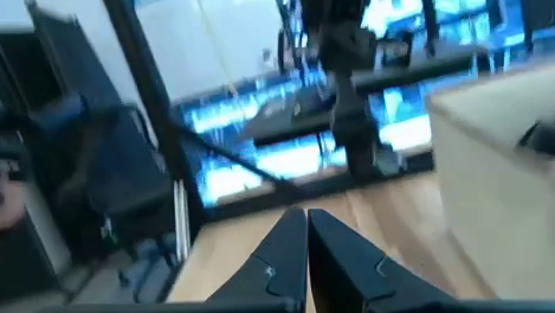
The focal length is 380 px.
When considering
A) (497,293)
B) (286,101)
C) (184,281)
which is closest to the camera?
(497,293)

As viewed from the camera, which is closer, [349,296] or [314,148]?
[349,296]

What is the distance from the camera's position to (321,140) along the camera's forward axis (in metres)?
1.19

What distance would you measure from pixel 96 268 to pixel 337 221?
11.178 ft

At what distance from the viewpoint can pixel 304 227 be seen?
9.0cm

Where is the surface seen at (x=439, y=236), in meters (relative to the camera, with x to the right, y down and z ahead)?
(0.234, 0.116, 0.550)

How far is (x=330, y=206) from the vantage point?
2.447ft

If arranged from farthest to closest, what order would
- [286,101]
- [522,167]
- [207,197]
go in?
[286,101], [207,197], [522,167]

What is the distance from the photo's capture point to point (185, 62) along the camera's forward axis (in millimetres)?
3630

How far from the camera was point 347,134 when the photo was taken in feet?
2.42

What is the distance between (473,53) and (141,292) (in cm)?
222.8

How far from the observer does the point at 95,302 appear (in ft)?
8.17

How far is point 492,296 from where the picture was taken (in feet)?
1.36

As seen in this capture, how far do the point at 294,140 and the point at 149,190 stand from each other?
1.37 metres

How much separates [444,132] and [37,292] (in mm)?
3390

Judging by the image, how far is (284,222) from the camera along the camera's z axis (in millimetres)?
91

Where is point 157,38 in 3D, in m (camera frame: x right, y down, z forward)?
(-1.135, -1.119, 3.622)

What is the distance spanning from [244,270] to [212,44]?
371.1 centimetres

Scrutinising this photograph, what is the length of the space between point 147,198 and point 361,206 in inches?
70.00

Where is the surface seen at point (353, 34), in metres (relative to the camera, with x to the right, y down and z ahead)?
(0.099, -0.159, 0.501)

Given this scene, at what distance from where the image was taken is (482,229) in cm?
39.9

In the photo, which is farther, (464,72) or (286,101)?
(286,101)

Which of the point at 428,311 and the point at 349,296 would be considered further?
the point at 349,296
